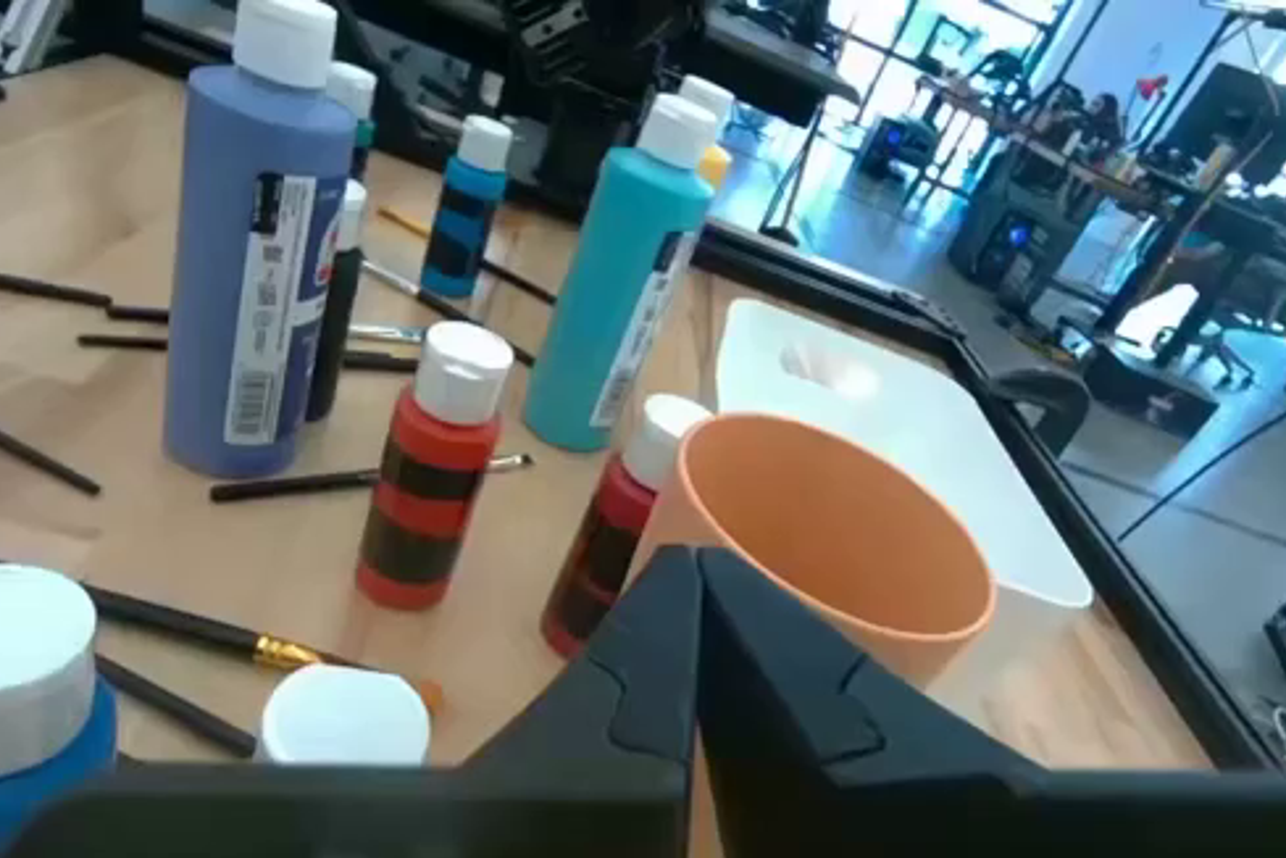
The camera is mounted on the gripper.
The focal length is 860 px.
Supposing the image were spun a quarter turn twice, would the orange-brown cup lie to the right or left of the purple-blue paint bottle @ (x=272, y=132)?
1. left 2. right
1. left

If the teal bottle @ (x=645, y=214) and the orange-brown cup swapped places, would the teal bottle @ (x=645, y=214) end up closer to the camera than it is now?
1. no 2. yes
2. yes

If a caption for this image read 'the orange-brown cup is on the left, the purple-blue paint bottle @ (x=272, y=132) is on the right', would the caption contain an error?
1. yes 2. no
1. yes

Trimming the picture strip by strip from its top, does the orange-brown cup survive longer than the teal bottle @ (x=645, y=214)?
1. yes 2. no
1. yes

